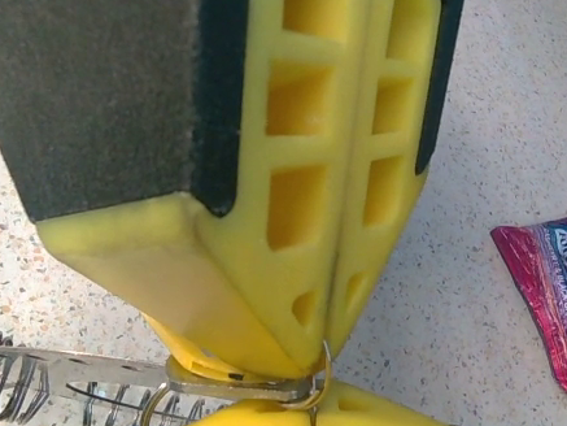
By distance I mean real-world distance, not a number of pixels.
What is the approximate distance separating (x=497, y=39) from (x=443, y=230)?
240 millimetres

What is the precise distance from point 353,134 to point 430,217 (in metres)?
0.308

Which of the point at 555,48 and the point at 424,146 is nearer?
the point at 424,146

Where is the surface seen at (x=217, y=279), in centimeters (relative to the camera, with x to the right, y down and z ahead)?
(-0.7, 0.7, 5.3)

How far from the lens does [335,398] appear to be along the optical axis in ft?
0.267

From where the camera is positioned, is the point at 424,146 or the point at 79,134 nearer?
the point at 79,134

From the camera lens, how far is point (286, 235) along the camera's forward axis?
2.50 inches

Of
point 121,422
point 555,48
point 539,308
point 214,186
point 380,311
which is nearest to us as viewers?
point 214,186

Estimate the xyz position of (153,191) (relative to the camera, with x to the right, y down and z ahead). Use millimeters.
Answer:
(-12, -2, 50)

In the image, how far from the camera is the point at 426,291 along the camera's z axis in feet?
1.080

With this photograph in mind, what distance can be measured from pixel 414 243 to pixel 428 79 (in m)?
0.277

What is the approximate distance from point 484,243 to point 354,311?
320mm

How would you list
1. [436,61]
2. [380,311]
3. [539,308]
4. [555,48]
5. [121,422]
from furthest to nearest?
1. [555,48]
2. [539,308]
3. [380,311]
4. [121,422]
5. [436,61]

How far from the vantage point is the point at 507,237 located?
0.361 metres

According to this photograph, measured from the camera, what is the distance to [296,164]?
5.7 centimetres

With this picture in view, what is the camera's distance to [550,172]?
43.0 centimetres

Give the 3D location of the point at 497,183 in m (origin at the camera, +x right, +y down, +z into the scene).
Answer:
(0.171, -0.023, 0.398)

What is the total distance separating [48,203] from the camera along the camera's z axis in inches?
2.52

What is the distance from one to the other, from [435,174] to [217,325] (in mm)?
338

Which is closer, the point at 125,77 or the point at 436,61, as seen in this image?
the point at 125,77

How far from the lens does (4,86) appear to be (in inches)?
2.58

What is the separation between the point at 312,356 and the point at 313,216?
21 millimetres

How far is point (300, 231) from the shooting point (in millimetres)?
63
